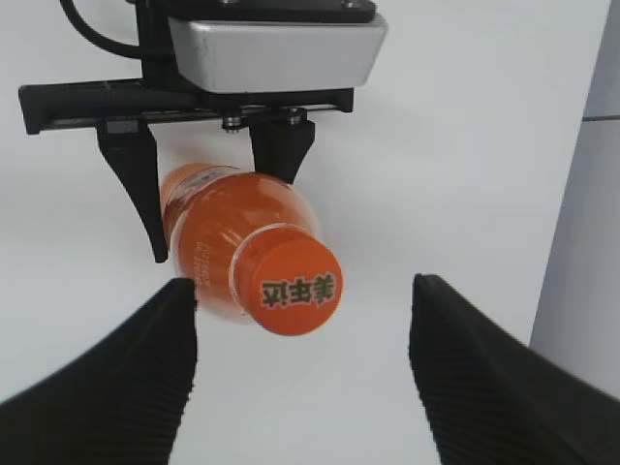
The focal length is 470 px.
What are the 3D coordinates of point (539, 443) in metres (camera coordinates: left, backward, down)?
(-0.029, -0.061, 0.029)

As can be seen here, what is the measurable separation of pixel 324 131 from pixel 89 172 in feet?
0.57

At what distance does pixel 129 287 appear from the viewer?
0.34 m

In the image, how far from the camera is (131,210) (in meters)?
0.34

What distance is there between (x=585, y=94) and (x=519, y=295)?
209 mm

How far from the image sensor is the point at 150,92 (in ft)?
0.69

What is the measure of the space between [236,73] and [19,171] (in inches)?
9.00

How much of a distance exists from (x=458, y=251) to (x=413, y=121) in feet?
0.42

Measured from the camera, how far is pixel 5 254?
0.32 metres

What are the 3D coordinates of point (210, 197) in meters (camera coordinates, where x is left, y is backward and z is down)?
(0.038, -0.180, -0.007)

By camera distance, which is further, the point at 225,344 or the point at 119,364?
the point at 225,344

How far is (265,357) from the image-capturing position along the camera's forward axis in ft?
1.26

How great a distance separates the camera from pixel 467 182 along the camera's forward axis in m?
0.44

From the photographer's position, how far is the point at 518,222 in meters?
0.46

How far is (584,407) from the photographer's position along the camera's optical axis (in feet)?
0.22

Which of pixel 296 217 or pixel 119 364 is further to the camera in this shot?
pixel 296 217

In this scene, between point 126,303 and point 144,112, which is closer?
point 144,112

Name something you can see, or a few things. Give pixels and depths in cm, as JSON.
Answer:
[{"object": "cap", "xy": [289, 283], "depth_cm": 13.3}]
